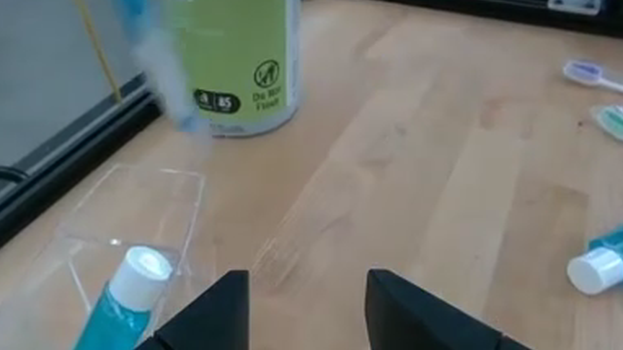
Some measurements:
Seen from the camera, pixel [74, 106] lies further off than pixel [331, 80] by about 1486 mm.
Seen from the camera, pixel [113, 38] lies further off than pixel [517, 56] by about 1870 mm.
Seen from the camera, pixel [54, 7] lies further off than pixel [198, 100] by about 2327 mm.
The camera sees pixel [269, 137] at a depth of 444 mm.
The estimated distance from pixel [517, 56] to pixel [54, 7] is 2823 mm.
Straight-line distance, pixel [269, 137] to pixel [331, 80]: 112 mm.
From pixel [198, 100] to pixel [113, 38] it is 2253 mm.
